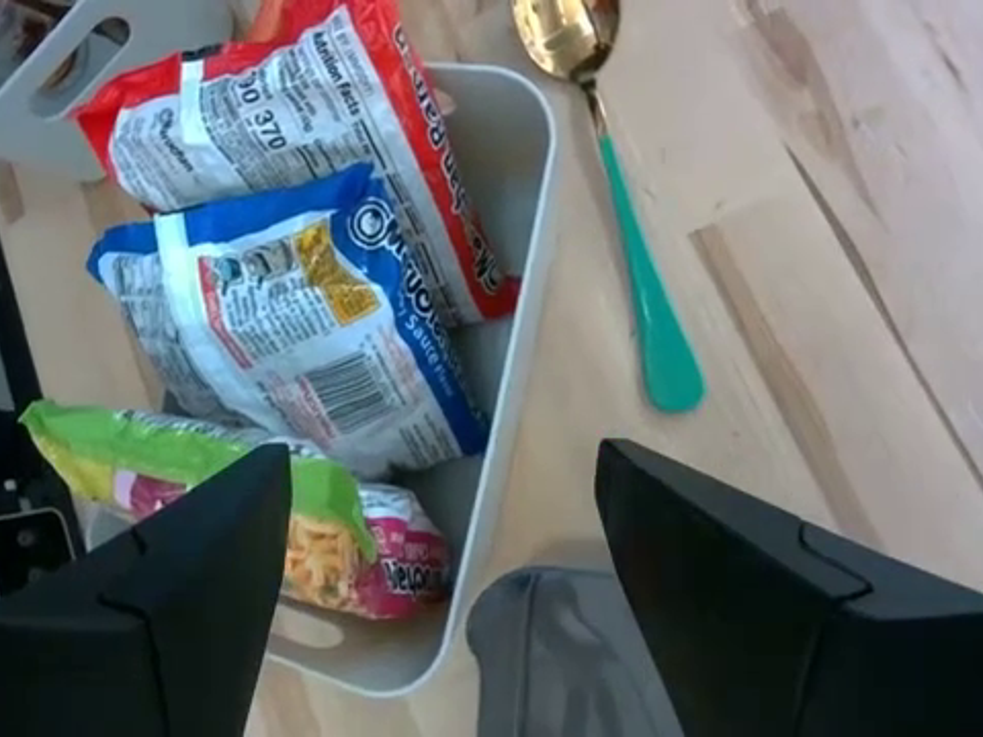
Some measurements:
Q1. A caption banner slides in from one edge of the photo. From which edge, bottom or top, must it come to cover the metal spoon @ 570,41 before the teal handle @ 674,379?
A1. Top

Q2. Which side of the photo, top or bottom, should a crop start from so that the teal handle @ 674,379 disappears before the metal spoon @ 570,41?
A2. Bottom

